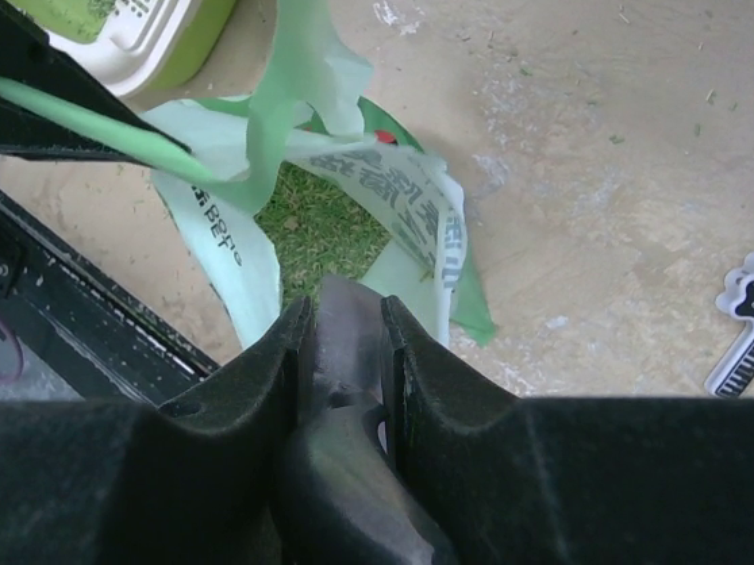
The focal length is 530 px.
- If the gripper were to line up with the litter box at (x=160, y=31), would it shift left or right?
- left
- Along the gripper's pointing direction, how far is the fingertip plane from the litter box?
- about 319 mm
